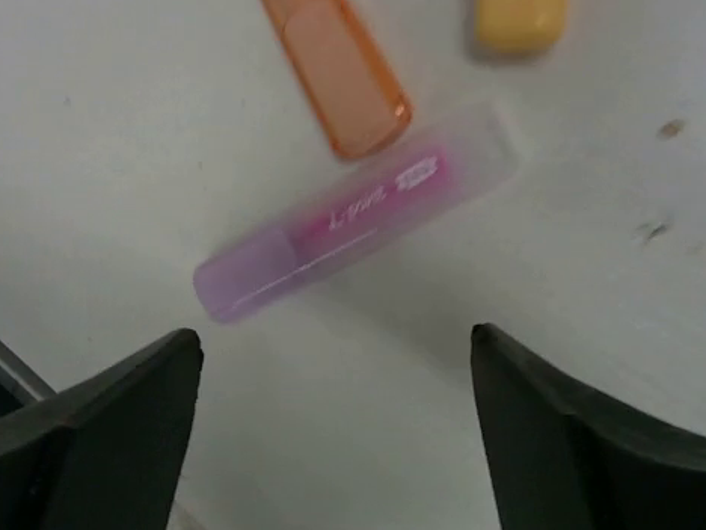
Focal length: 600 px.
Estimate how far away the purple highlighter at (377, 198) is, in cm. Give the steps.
Real size ≈ 11.6 cm
Edges: (196, 294), (510, 129)
Apparent size = √((510 − 196)² + (294 − 129)²) = 355 px
Depth = focal length × real size ÷ apparent size = 600 × 11.6 ÷ 355 = 19.6 cm
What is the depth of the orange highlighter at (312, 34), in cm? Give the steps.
Real size ≈ 2.5 cm
Edges: (283, 49), (355, 13)
Apparent size = √((355 − 283)² + (49 − 13)²) = 80 px
Depth = focal length × real size ÷ apparent size = 600 × 2.5 ÷ 80 = 18.8 cm
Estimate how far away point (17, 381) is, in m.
0.27
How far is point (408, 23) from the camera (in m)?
0.18
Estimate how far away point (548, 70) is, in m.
0.17
